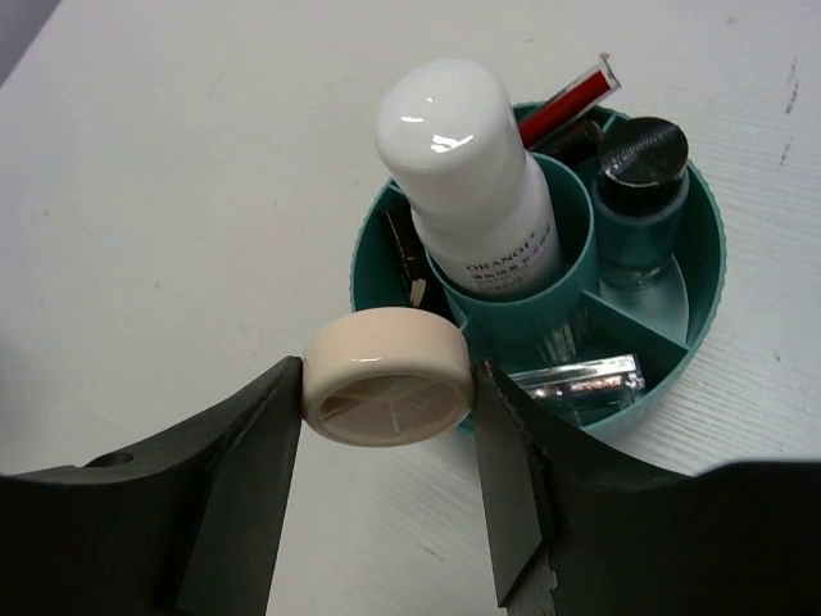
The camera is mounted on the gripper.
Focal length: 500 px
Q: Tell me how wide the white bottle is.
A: 1.4 inches
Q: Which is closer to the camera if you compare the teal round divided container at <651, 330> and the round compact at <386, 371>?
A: The round compact
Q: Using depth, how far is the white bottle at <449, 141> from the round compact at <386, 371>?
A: 2.3 inches
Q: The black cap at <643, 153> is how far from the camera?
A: 6.8 inches
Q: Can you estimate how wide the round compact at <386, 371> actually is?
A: 1.8 inches
